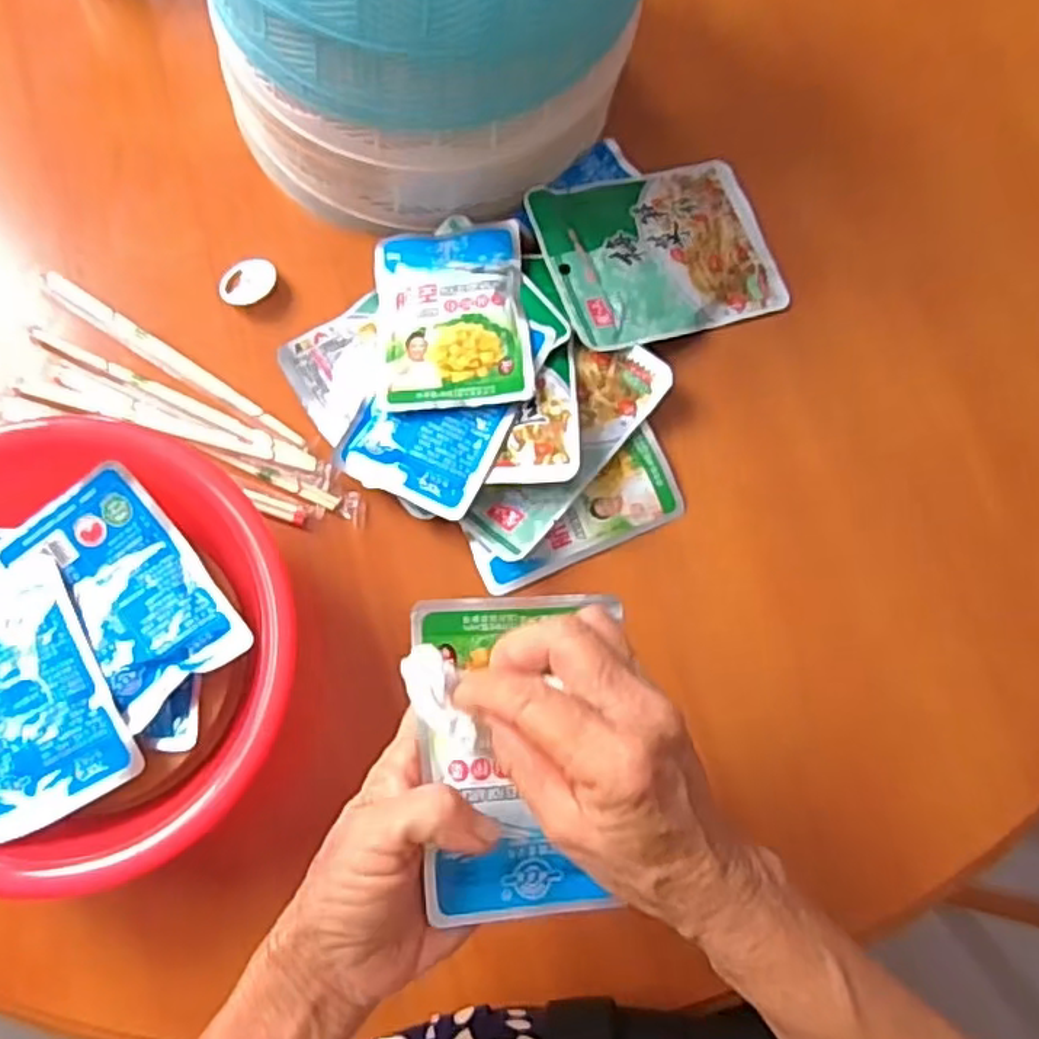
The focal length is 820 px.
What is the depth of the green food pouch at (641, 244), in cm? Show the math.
Edge pixels: (551, 278), (760, 227)
Real span ≈ 13.3 cm
Span in pixels = √((760 - 551)² + (278 - 227)²) = 215 px
Distance from the camera = focal length × real span / span in pixels = 820 × 13.3 / 215 = 50.7 cm
